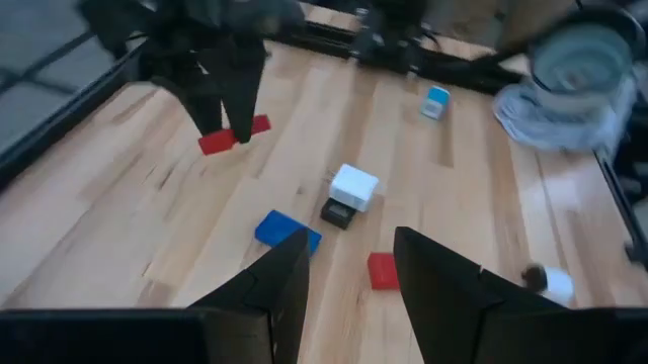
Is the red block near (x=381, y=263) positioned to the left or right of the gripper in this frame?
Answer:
Right
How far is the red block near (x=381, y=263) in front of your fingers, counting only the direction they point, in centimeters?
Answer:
About 18.8 cm
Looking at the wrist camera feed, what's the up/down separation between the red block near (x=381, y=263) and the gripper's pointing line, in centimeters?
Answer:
Down by 13.2 cm
